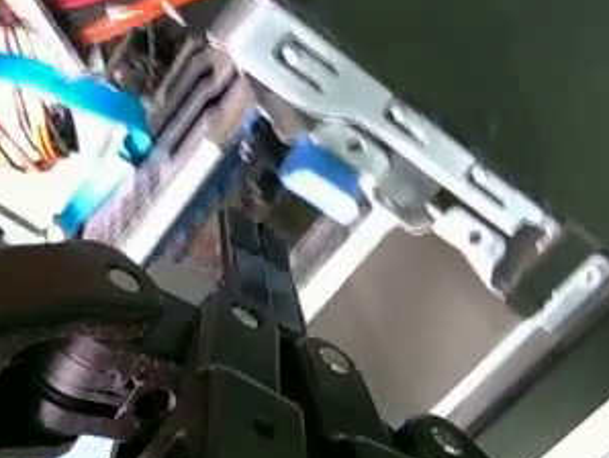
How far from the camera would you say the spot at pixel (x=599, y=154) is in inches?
6.5
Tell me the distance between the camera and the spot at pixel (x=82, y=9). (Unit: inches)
5.4
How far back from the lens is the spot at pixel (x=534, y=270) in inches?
7.1
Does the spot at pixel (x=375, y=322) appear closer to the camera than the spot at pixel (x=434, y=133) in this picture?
no
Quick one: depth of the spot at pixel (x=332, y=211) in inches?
6.8
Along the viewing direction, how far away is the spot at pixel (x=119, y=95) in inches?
8.2
